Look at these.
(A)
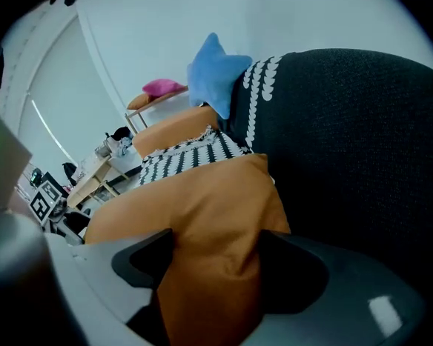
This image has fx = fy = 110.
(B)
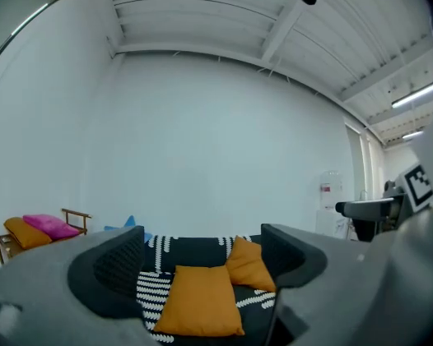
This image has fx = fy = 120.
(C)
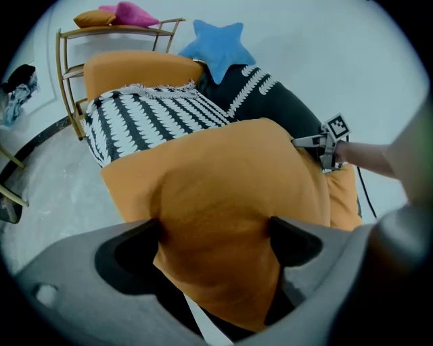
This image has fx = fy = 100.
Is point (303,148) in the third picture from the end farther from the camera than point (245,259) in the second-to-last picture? no
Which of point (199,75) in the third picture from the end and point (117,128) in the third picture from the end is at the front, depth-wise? point (199,75) in the third picture from the end
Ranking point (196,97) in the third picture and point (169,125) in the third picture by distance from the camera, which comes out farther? point (196,97) in the third picture
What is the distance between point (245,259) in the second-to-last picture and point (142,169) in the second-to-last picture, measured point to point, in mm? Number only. 1112
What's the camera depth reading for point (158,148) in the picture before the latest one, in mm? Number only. 1015
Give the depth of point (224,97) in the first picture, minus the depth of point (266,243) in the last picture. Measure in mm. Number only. 283
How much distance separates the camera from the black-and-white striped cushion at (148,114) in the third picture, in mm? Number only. 230
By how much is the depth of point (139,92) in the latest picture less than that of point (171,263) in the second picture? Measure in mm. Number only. 601
